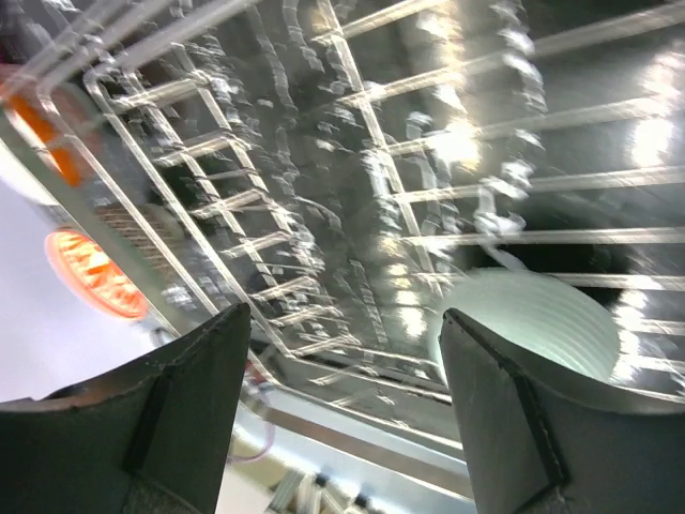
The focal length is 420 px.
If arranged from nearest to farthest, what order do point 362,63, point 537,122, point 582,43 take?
point 582,43
point 537,122
point 362,63

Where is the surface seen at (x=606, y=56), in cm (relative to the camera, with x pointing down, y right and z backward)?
(-8.4, 10.6, -16.9)

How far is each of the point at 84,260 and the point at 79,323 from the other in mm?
373

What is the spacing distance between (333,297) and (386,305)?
58mm

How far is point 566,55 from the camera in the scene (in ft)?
0.577

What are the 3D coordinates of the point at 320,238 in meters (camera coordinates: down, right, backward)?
(-0.019, -0.022, -0.347)

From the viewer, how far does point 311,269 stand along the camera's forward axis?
0.385m

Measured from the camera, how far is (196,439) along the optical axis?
0.325ft

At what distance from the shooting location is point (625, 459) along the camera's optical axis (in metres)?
0.053

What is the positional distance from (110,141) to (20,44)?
10.3 cm

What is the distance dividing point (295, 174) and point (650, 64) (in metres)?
0.214

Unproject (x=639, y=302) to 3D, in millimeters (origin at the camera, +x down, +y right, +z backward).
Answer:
(24, 169, -239)

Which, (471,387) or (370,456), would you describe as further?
(370,456)

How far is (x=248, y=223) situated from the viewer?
385 mm

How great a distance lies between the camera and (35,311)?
2.231 feet

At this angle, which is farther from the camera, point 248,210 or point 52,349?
point 52,349

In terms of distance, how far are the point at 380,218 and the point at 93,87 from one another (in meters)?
0.277

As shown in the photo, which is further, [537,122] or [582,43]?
[537,122]

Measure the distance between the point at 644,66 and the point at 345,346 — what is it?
359 mm

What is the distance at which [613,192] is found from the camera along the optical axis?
205mm

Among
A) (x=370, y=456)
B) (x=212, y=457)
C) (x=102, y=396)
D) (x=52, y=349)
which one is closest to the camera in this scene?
(x=102, y=396)

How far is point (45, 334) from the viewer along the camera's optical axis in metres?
0.697

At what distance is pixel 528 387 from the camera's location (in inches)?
3.16

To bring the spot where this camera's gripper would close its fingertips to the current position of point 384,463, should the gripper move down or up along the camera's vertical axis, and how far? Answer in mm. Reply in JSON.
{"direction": "down", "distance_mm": 128}

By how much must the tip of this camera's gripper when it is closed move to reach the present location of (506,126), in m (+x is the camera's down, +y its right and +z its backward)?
(-0.087, 0.082, -0.060)

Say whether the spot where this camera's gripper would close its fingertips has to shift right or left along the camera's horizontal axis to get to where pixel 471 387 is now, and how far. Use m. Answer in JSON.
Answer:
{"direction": "right", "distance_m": 0.036}

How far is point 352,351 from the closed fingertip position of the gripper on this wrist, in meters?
0.318
